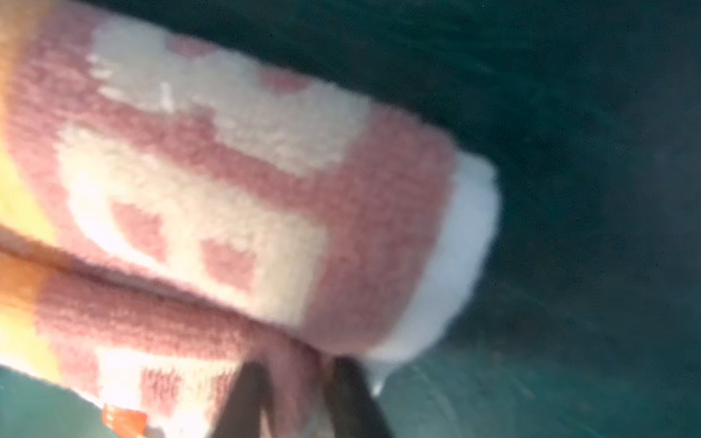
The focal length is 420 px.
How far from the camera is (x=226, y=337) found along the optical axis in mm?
83

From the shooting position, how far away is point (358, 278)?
0.218 ft

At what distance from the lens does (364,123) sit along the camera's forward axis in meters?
0.06

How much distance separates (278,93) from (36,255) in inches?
2.80

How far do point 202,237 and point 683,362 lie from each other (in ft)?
0.28

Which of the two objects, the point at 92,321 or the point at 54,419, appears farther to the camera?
the point at 54,419

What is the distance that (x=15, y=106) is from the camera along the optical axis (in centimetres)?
5.5

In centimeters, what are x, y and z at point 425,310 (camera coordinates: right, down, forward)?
(1.1, 1.2, 7.0)

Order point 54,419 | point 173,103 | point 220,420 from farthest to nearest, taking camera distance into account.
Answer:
1. point 54,419
2. point 220,420
3. point 173,103

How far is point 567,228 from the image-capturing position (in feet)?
0.24

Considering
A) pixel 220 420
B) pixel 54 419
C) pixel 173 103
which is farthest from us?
pixel 54 419

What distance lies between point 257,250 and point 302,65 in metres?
0.03

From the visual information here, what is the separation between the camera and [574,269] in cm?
7.9

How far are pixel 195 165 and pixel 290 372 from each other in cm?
4.2

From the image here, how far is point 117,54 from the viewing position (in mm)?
55

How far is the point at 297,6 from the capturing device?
2.31 inches

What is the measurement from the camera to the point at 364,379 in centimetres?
8.9

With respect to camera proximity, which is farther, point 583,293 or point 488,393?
point 488,393

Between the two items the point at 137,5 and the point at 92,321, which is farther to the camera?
the point at 92,321

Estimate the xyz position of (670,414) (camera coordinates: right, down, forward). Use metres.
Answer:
(0.058, 0.033, 0.095)

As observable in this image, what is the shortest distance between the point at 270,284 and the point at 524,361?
5.6cm

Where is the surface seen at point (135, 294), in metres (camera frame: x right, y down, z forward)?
(-0.045, 0.015, 0.086)

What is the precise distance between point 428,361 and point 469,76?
0.210ft
